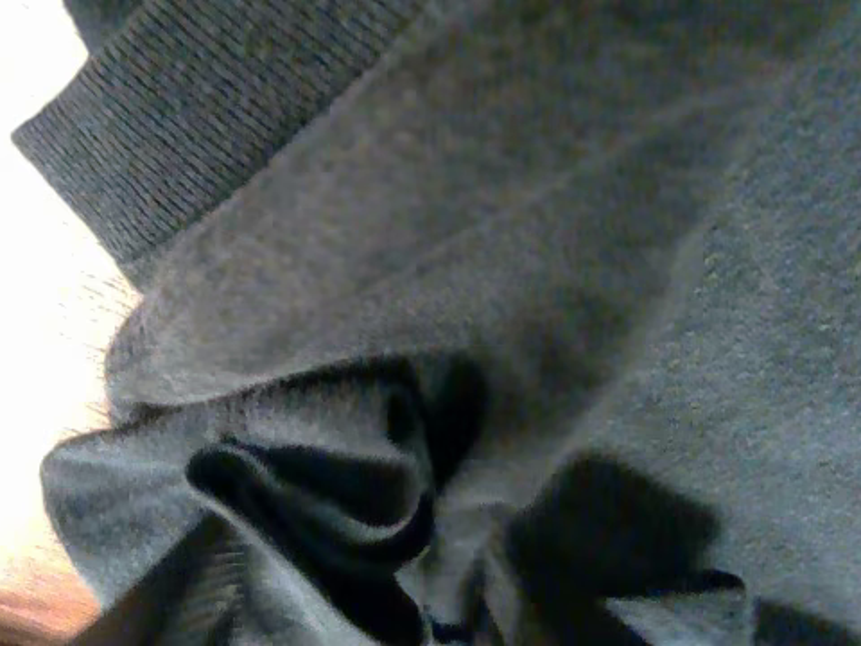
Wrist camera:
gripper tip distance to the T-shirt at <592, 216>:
6.0 cm
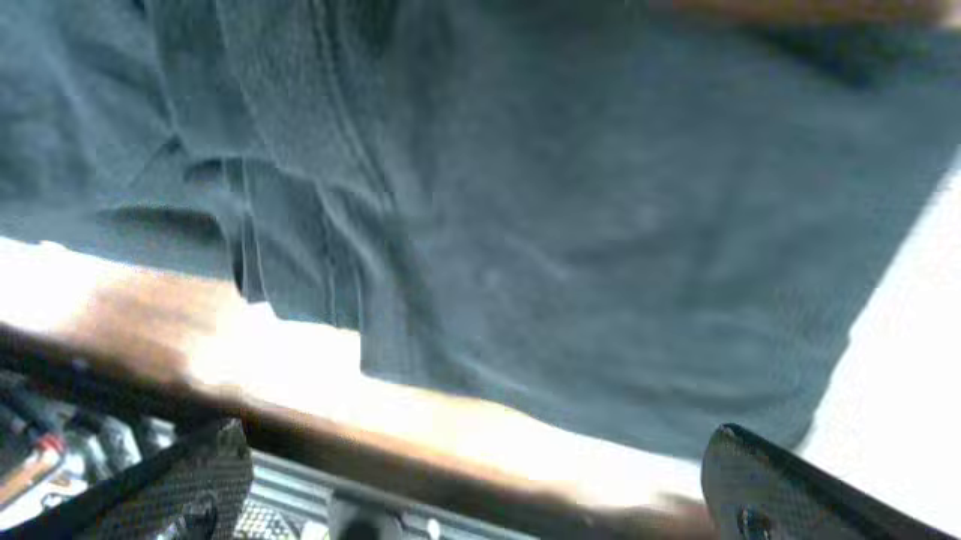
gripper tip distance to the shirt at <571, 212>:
11.4 cm
